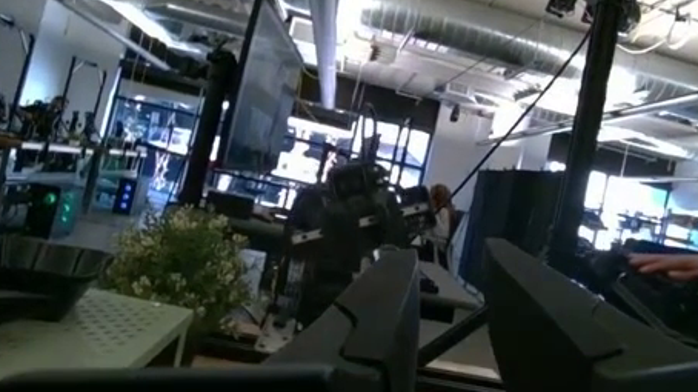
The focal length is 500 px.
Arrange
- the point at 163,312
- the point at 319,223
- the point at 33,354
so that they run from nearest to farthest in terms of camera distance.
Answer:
the point at 33,354
the point at 163,312
the point at 319,223

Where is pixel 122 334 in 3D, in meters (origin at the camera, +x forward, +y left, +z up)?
(0.375, 0.159, -0.097)

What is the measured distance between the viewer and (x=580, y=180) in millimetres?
767

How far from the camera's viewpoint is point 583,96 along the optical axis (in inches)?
30.50

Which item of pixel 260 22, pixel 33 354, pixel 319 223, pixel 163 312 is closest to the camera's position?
pixel 33 354

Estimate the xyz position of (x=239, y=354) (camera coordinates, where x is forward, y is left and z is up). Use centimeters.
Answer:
(75.7, 15.7, -23.0)

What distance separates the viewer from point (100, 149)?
522.5 centimetres

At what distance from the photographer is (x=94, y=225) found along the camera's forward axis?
5.05 metres

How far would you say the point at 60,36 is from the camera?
194.38 inches

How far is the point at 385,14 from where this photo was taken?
13.664 ft

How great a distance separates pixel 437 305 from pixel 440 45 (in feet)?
11.66

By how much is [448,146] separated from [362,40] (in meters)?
1.43

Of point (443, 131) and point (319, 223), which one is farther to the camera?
point (443, 131)

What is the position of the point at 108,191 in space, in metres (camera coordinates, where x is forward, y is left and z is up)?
(5.227, 2.383, 0.055)

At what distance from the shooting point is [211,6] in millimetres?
4705

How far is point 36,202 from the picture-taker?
4.47 m

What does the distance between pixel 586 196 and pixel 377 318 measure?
0.80 meters

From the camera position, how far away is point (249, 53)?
1154mm

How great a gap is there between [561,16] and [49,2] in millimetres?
4665

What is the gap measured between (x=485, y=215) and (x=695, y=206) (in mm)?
2138

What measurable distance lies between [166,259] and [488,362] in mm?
637

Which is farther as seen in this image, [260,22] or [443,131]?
[443,131]

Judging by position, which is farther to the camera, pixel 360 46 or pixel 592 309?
pixel 360 46
